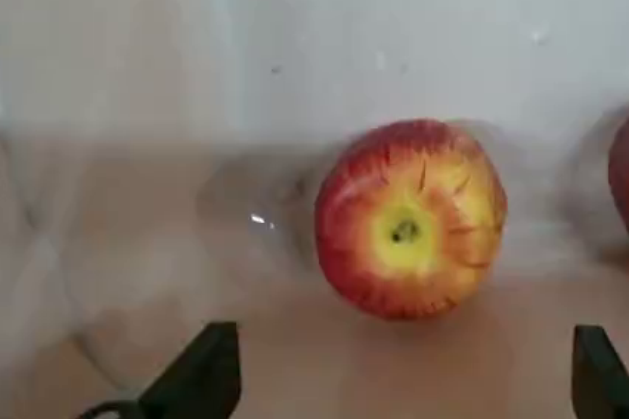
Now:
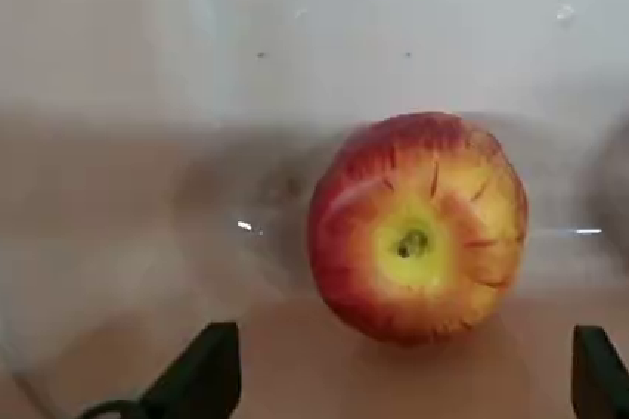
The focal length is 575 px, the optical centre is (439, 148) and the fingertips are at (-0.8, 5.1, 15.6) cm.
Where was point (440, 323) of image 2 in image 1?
[428, 300]
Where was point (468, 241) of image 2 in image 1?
[452, 228]
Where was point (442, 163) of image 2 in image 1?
[429, 161]
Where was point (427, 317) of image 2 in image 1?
[417, 295]
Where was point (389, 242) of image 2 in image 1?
[384, 230]
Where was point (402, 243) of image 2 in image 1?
[395, 230]
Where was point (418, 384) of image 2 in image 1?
[409, 353]
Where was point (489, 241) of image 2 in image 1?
[470, 228]
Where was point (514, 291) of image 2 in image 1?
[493, 273]
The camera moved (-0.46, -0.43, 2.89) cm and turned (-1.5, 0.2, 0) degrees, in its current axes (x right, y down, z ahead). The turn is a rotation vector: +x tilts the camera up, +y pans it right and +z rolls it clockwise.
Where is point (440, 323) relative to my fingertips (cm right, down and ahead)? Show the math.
In image 1: (428, 300)
Lens distortion: small
Without the rotation = (428, 300) rotated by (1.5, -0.2, 0) degrees = (426, 284)
Shift in y = 284 - 323 = -39 px
Pixels from centre = 284 - 148 = 136 px
Depth = (focal length · move down - pixels from centre · move ahead) / shift = (575 · (-0.43) - 136 · 2.89) / (-39) = (-247.25 - 393.04) / (-39) = -640.29 / (-39) = 16.4 cm
Right of the camera = (x - centre x) · depth / focal length = (440 - 439) · 16.4 / 575 = 0.0 cm
Down from the camera = (y - centre y) · depth / focal length = (323 - 148) · 16.4 / 575 = 5.0 cm
Offset = (right, down, depth) - fingertips = (0.0, 5.0, 16.4) - (-0.8, 5.1, 15.6) = (0.8, -0.1, 0.8) cm
Between the fingers? maybe
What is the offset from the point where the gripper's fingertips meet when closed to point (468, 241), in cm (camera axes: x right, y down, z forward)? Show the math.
In image 1: (452, 228)
Lens distortion: small
Without the rotation = (452, 228) rotated by (1.5, -0.2, 0) degrees = (450, 213)
Shift in y = 213 - 241 = -28 px
Pixels from centre = 213 - 148 = 65 px
Depth = (focal length · move down - pixels from centre · move ahead) / shift = (575 · (-0.43) - 65 · 2.89) / (-28) = (-247.25 - 187.85) / (-28) = -435.1 / (-28) = 15.5 cm
Right of the camera = (x - centre x) · depth / focal length = (468 - 439) · 15.5 / 575 = 0.8 cm
Down from the camera = (y - centre y) · depth / focal length = (241 - 148) · 15.5 / 575 = 2.5 cm
Offset = (right, down, depth) - fingertips = (0.8, 2.5, 15.5) - (-0.8, 5.1, 15.6) = (1.6, -2.6, -0.1) cm
Between the fingers? no
